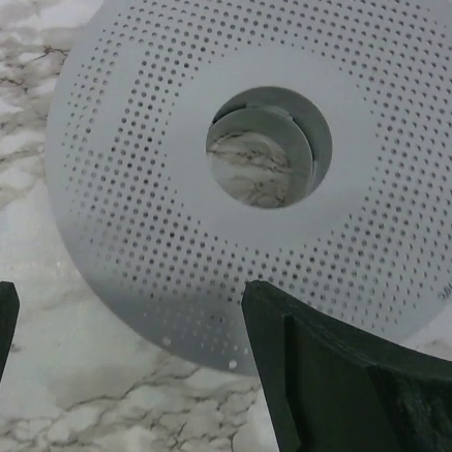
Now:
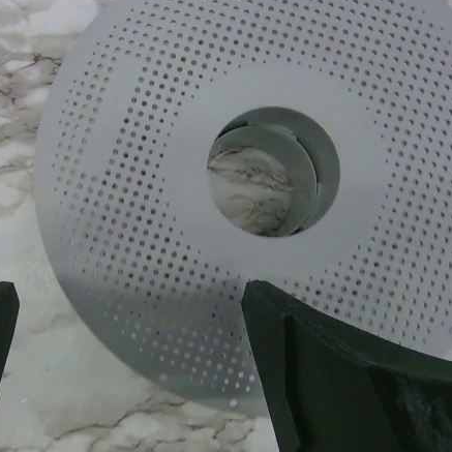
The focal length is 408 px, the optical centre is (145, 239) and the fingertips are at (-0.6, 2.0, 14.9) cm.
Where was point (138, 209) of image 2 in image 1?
[138, 193]
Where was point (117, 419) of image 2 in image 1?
[124, 391]
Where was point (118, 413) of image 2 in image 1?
[125, 385]
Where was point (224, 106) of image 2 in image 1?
[223, 86]
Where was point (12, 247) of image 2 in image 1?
[25, 228]
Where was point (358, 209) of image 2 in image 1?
[349, 181]
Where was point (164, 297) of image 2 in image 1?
[175, 280]
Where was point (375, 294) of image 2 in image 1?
[367, 261]
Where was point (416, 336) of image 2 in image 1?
[406, 301]
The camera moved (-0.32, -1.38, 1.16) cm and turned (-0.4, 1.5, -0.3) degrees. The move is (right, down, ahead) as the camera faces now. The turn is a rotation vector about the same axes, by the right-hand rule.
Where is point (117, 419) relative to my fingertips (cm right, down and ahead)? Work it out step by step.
In image 1: (124, 391)
Lens distortion: small
With the camera's turn undone = (124, 391) rotated by (0.4, -1.5, 0.3) degrees = (113, 388)
Shift in y = 388 − 419 = -31 px
Pixels from centre = 388 − 239 = 149 px
Depth = (focal length × move down − pixels from centre × move ahead) ÷ shift = (408 × (-1.38) − 149 × 1.16) ÷ (-31) = (-563.04 − 172.84) ÷ (-31) = -735.88 ÷ (-31) = 23.7 cm
Right of the camera = (x − centre x) × depth ÷ focal length = (117 − 145) × 23.7 ÷ 408 = -1.6 cm
Down from the camera = (y − centre y) × depth ÷ focal length = (419 − 239) × 23.7 ÷ 408 = 10.5 cm
From the fingertips = (right, down, depth) − fingertips = (-1.6, 10.5, 23.7) − (-0.6, 2.0, 14.9) = (-1.0, 8.5, 8.8) cm
If I closed now, would that point be between the fingertips? no
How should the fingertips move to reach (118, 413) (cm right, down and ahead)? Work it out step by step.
In image 1: (125, 385)
Lens distortion: small
With the camera's turn undone = (125, 385) rotated by (0.4, -1.5, 0.3) degrees = (114, 382)
Shift in y = 382 − 413 = -31 px
Pixels from centre = 382 − 239 = 143 px
Depth = (focal length × move down − pixels from centre × move ahead) ÷ shift = (408 × (-1.38) − 143 × 1.16) ÷ (-31) = (-563.04 − 165.88) ÷ (-31) = -728.92 ÷ (-31) = 23.5 cm
Right of the camera = (x − centre x) × depth ÷ focal length = (118 − 145) × 23.5 ÷ 408 = -1.6 cm
Down from the camera = (y − centre y) × depth ÷ focal length = (413 − 239) × 23.5 ÷ 408 = 10.0 cm
From the fingertips = (right, down, depth) − fingertips = (-1.6, 10.0, 23.5) − (-0.6, 2.0, 14.9) = (-1.0, 8.0, 8.6) cm
If I closed now, would that point be between the fingertips? no
